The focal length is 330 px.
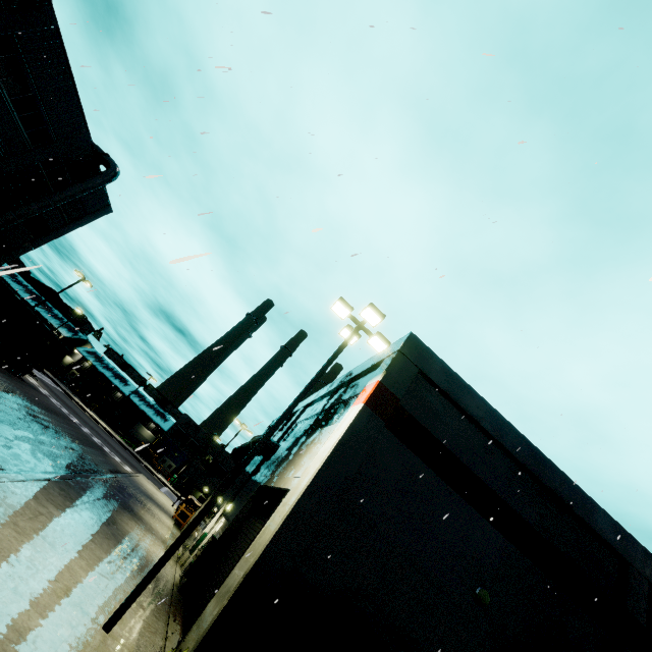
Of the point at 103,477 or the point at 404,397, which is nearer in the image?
the point at 404,397

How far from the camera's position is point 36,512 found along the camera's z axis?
845cm

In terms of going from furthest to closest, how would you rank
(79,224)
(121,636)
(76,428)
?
(79,224) > (76,428) > (121,636)

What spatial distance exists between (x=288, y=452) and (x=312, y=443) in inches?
115

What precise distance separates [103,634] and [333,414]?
9273 millimetres

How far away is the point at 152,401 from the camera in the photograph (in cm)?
6950

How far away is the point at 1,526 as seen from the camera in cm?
676

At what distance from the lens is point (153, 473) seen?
159ft

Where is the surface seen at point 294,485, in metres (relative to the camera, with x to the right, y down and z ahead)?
(-0.98, 5.03, 10.28)

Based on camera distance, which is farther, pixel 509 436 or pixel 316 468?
pixel 509 436

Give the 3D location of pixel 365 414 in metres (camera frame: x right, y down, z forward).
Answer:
(1.22, 2.73, 10.10)

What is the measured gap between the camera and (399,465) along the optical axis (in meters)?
10.1

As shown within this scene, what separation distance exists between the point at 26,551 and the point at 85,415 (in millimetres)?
46590

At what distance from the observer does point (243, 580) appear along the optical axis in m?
7.43

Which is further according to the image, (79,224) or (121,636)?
(79,224)

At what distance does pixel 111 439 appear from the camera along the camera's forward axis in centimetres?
4431

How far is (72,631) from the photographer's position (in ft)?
18.9

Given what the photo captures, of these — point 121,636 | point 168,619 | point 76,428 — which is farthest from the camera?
point 76,428

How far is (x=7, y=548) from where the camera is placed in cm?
629

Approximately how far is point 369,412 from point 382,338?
8.58 ft

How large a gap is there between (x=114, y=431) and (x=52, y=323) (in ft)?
73.4

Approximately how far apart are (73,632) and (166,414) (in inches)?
2855

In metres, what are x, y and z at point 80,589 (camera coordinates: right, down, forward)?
(-5.33, 5.72, 7.09)
